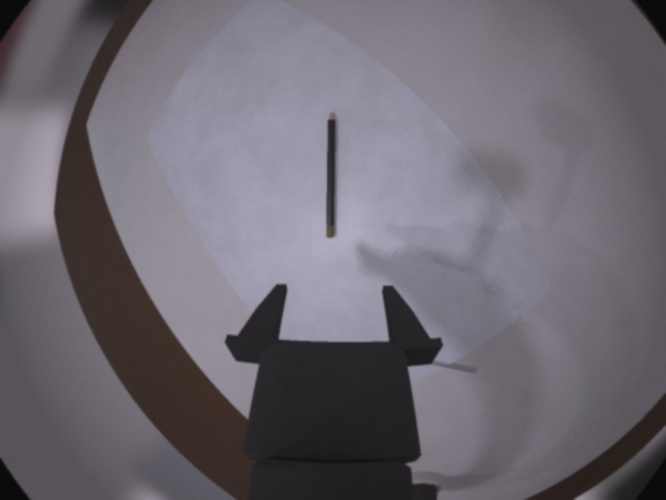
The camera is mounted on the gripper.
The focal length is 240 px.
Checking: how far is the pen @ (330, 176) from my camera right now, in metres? The pen @ (330, 176) is at a depth of 0.236 meters.
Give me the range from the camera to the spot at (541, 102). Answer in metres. The spot at (541, 102) is at a depth of 0.161 meters.
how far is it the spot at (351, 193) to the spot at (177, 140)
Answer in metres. Going straight from the spot at (351, 193) to the spot at (177, 140) covers 0.289 meters.
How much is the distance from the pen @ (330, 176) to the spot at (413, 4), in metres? Between the pen @ (330, 176) and the spot at (413, 4), the distance is 0.249 meters.
